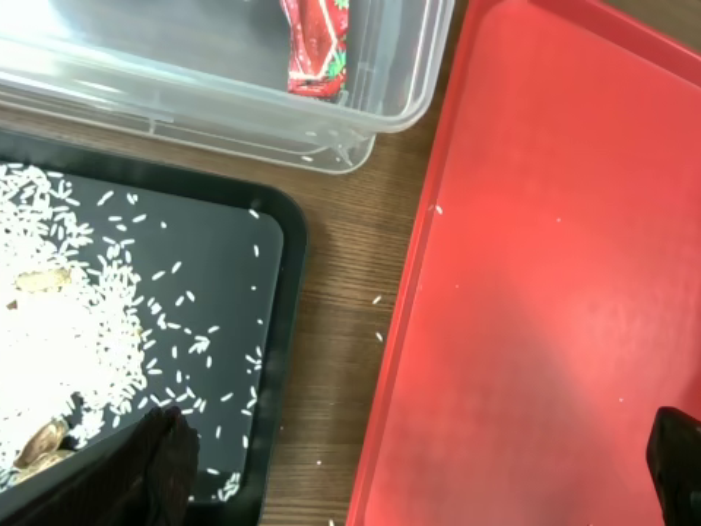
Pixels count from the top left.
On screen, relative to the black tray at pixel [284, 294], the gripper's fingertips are lower.
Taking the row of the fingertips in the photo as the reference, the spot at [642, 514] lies below it.
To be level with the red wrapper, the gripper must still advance 21.2 cm.
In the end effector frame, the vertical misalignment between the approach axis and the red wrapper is 6.6 cm up.
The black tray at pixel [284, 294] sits 19.0 cm from the gripper's fingertips.
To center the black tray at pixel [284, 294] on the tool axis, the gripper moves 7.8 cm left and 6.1 cm down.
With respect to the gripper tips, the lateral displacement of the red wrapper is 5.8 cm left.
